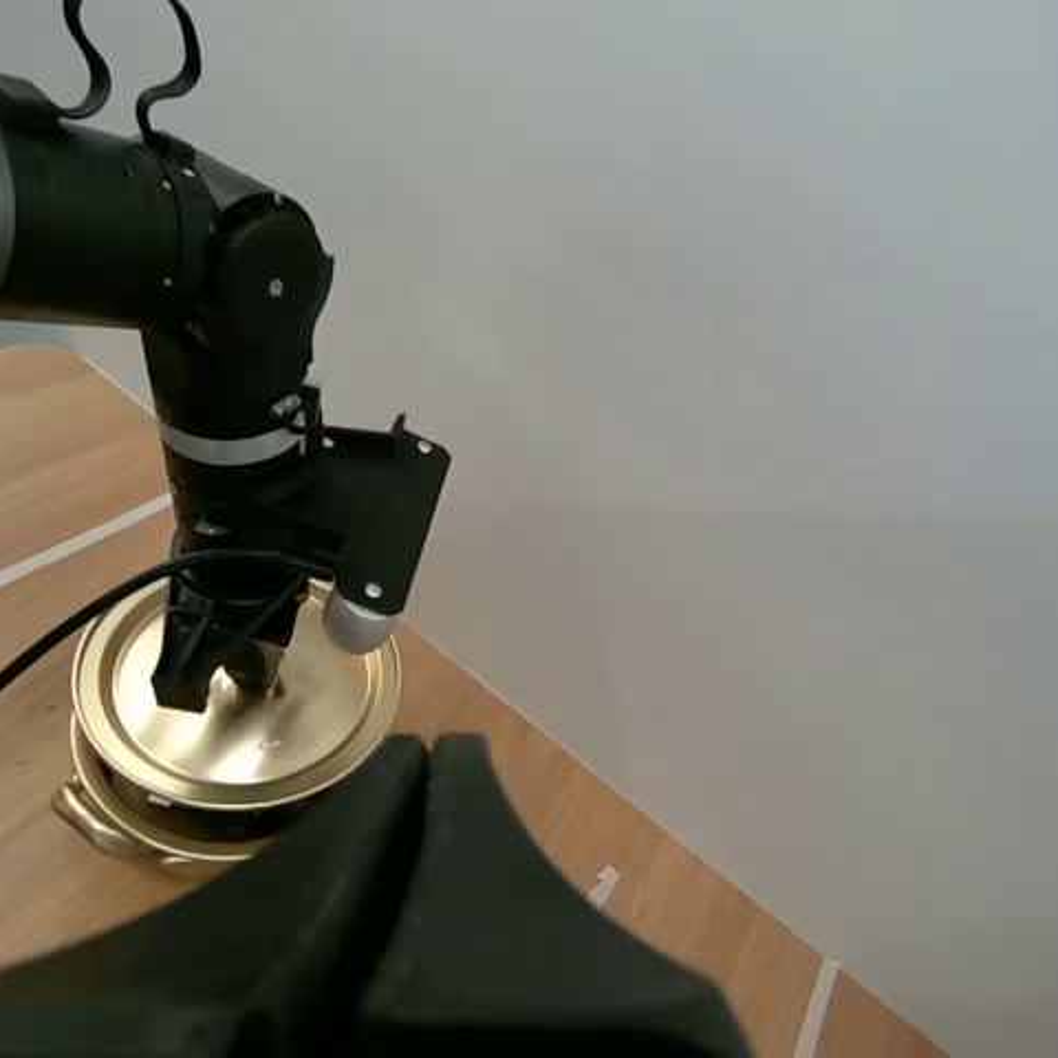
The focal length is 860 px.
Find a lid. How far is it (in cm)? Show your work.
Pixel: (258, 750)
Opposite edges: (76, 699), (397, 694)
Apparent size = √((397 − 76)² + (699 − 694)²) = 321 px
Real size ≈ 16.8 cm
Distance from the camera = focal length × real size ÷ apparent size = 860 × 16.8 ÷ 321 = 45.0 cm
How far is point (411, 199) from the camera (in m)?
0.517
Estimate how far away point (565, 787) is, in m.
0.629
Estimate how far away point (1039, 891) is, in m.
0.497
